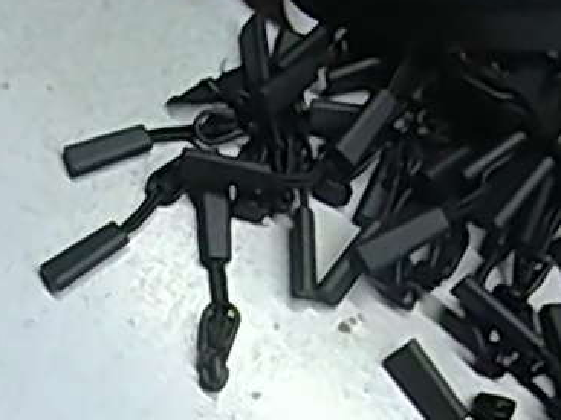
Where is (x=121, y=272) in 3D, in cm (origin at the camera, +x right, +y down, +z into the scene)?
(-4.2, 1.6, 24.9)

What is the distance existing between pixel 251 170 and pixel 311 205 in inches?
0.74

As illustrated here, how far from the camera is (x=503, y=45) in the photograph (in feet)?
0.87

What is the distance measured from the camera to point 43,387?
0.23 meters

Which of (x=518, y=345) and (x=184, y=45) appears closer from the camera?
(x=518, y=345)

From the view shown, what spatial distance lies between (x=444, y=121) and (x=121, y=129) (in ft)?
0.29

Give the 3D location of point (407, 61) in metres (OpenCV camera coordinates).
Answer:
(0.033, -0.040, 0.272)

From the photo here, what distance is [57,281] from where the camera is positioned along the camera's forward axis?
0.24 meters

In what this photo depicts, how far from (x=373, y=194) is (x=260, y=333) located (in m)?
0.05

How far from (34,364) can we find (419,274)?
4.11 inches

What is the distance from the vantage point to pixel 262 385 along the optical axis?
0.24m

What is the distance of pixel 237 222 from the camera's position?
261mm

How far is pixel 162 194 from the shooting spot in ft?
0.85

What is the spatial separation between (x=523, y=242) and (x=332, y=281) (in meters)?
0.05

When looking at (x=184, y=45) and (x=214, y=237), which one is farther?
(x=184, y=45)

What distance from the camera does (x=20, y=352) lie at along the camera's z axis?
0.777ft

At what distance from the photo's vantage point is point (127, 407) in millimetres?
235

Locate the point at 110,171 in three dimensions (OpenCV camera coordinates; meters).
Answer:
(-0.047, -0.011, 0.262)

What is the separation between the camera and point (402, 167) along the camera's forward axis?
10.50 inches

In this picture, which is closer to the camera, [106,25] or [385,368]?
[385,368]
